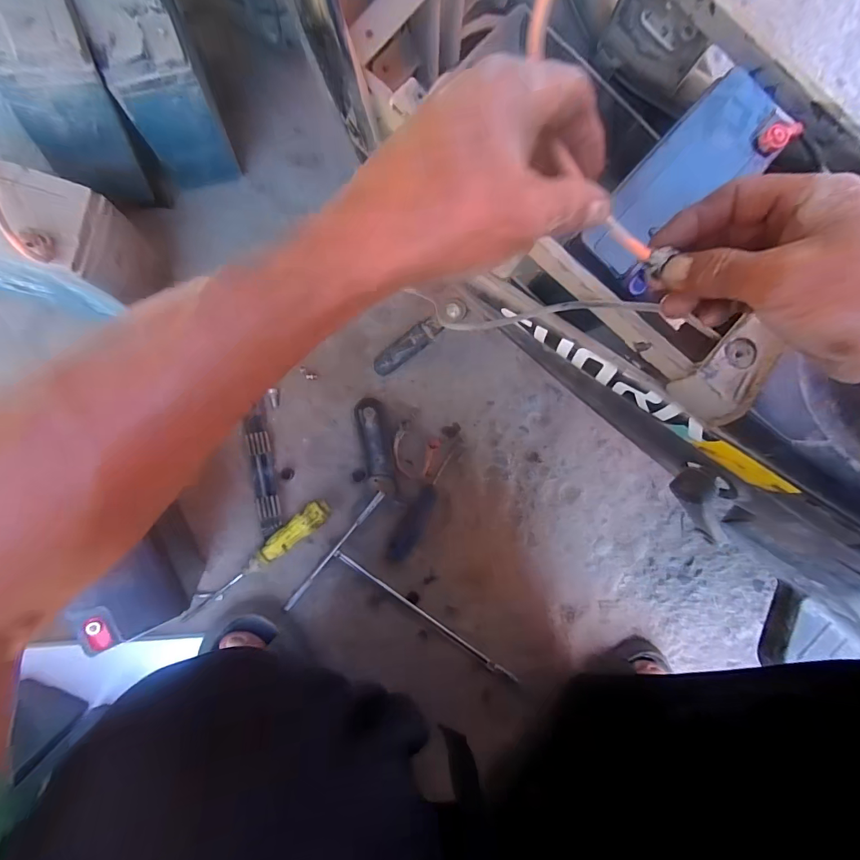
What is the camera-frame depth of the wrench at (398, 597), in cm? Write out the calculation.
Edges: (285, 606), (517, 681)
Physical size across the view ≈ 29.3 cm
Apparent size = sqrt((517 - 285)^2 + (681 - 606)^2) = 244 px
Focal length ≈ 420 px
Distance = focal length * physical size / apparent size = 420 * 29.3 / 244 = 50.4 cm
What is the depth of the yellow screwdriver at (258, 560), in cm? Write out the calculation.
Edges: (183, 620), (325, 501)
Physical size across the view ≈ 21.3 cm
Apparent size = sqrt((325 - 183)^2 + (620 - 501)^2) = 185 px
Distance = focal length * physical size / apparent size = 420 * 21.3 / 185 = 48.4 cm
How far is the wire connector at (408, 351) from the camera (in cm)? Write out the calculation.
Edges: (374, 371), (437, 323)
Physical size across the view ≈ 9.7 cm
Apparent size = sqrt((437 - 374)^2 + (371 - 323)^2) = 79 px
Distance = focal length * physical size / apparent size = 420 * 9.7 / 79 = 51.6 cm
